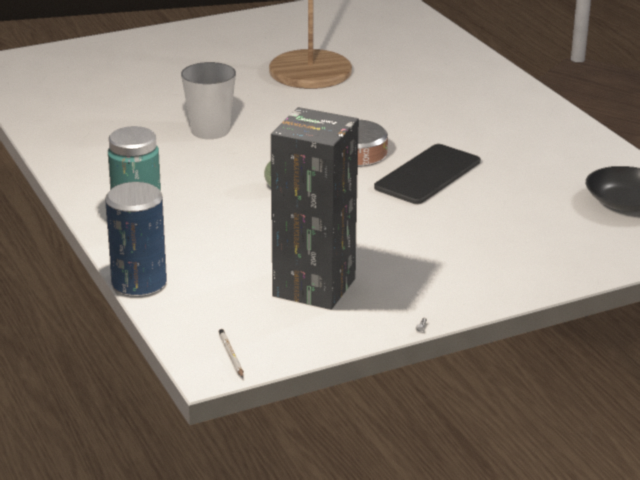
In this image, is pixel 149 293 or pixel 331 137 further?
pixel 149 293

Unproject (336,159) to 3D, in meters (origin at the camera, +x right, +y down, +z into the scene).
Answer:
(0.018, -0.089, 1.668)

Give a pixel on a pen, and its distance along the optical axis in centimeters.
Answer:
[231, 352], 166.9 centimeters

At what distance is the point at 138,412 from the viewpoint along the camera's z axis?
281.0 centimetres

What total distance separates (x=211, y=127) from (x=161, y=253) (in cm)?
40.3

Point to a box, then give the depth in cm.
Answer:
(314, 206), 169.7 cm

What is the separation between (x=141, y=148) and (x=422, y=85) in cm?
61.0

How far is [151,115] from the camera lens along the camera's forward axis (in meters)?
2.209

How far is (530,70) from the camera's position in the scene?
418.2cm

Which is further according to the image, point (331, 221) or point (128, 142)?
point (128, 142)

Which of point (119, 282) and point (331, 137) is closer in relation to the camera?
point (331, 137)

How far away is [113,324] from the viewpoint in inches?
120.70

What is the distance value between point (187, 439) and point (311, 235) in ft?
3.642

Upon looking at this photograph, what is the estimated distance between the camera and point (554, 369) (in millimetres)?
2938

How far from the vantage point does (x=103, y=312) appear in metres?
3.104

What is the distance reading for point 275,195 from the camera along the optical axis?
5.615 feet

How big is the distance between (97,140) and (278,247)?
498mm

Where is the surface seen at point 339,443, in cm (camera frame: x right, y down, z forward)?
(3.5, 36.8, 273.3)

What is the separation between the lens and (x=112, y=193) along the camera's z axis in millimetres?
1745
